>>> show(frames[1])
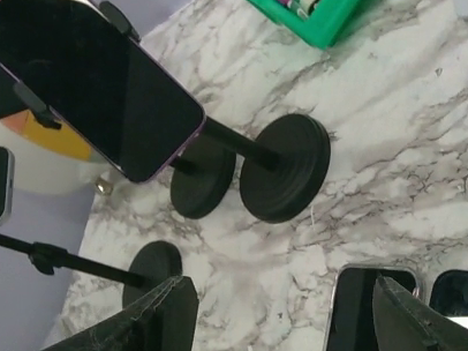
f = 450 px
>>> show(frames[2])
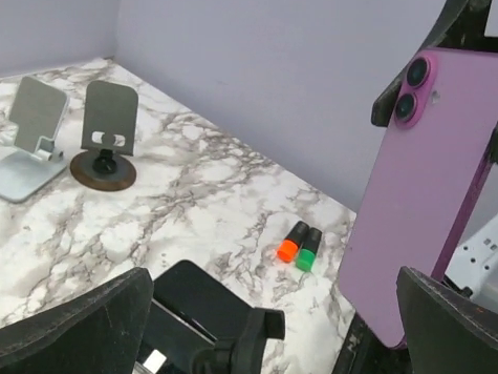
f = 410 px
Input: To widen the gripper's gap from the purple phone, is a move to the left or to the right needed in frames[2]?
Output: left
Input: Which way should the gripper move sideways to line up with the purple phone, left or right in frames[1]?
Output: left
